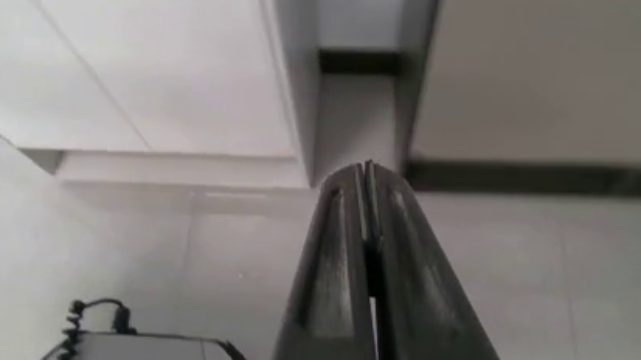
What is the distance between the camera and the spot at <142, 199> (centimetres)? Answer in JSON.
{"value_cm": 96.2}
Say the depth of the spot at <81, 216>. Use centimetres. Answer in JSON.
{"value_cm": 95.9}
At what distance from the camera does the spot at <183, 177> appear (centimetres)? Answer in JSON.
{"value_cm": 96.4}
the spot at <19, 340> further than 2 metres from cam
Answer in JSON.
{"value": false}
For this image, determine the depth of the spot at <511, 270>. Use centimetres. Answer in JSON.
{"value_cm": 91.3}
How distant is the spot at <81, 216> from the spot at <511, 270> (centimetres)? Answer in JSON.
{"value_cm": 79.6}
